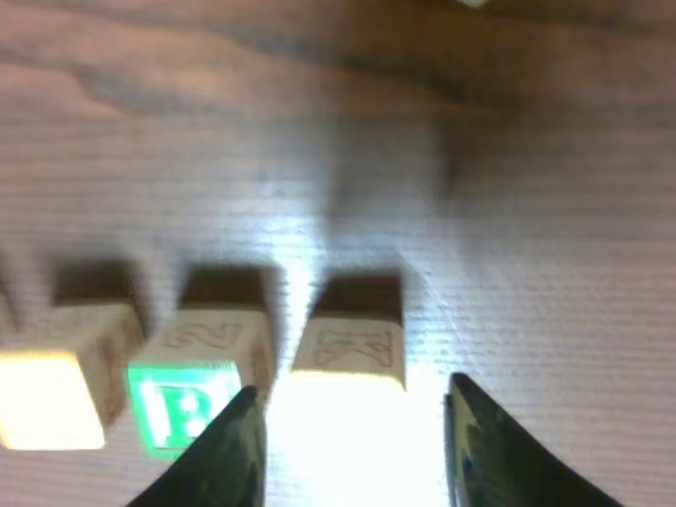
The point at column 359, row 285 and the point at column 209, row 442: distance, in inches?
3 in
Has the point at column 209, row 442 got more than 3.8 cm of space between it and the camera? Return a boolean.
true
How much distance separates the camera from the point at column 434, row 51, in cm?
11 cm
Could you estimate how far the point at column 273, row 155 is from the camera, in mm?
122 mm
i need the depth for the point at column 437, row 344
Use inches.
5 in
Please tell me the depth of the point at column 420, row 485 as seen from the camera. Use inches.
6 in
